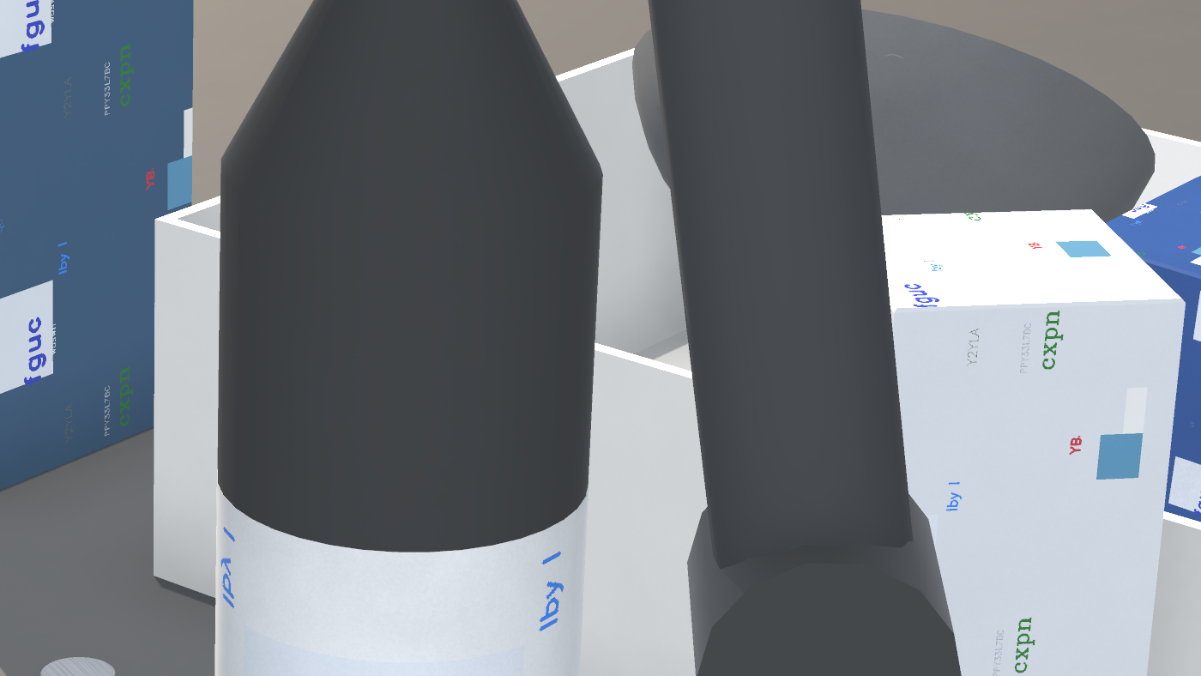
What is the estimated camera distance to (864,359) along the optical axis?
0.76 metres

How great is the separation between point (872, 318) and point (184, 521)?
501mm

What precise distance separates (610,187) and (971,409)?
485 millimetres

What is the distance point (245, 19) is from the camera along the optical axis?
1.83 metres

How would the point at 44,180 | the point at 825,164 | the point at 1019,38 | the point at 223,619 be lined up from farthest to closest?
the point at 1019,38, the point at 44,180, the point at 223,619, the point at 825,164

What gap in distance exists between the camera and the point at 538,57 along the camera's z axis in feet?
2.89

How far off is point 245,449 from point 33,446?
0.42m

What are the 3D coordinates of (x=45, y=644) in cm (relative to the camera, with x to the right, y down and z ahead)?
(-17.0, 9.4, 118.6)

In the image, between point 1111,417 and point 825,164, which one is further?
point 1111,417

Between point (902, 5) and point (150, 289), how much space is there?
0.67 m

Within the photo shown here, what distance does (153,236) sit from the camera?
1327mm

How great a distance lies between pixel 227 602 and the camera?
2.996 ft

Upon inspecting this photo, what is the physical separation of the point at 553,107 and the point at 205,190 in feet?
2.40

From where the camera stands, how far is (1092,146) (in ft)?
3.92

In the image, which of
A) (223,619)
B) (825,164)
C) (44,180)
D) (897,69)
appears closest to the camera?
(825,164)

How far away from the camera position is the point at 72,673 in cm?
116.3

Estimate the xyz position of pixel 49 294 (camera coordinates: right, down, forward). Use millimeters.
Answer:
(-183, -14, 1290)

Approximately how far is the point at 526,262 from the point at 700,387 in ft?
0.35

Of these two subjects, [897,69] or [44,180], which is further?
[44,180]

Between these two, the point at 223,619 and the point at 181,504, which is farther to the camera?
the point at 181,504

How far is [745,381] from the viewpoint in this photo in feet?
2.49

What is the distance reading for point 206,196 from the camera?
158.9 centimetres

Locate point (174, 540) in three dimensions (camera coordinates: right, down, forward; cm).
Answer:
(-13.4, 6.4, 122.7)
